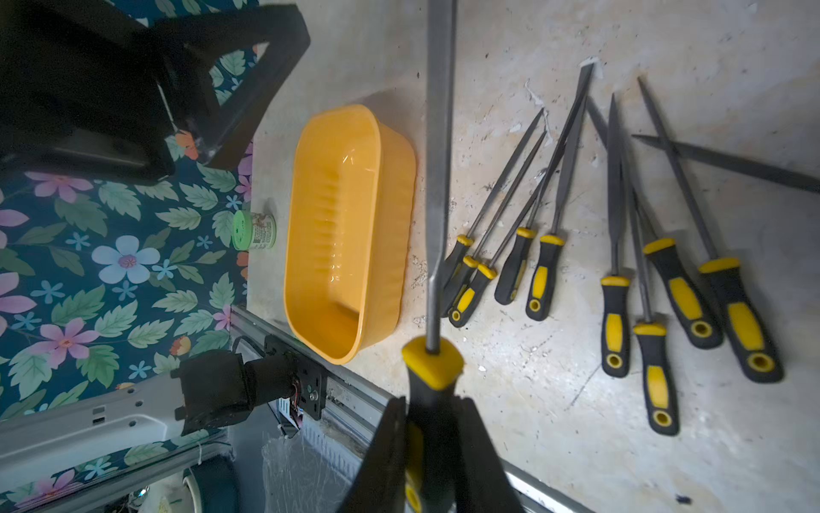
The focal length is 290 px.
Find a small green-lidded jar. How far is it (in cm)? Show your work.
Pixel: (254, 227)
Edge pixels: (252, 248), (256, 213)
Apparent size = sqrt((256 - 252)^2 + (248 - 213)^2) = 35 px
Real size ≈ 5.9 cm
Distance = focal length * real size / apparent size = 290 * 5.9 / 35 = 48.9 cm
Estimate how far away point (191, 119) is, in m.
0.127
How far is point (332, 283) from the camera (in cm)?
39.5
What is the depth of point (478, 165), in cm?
26.1
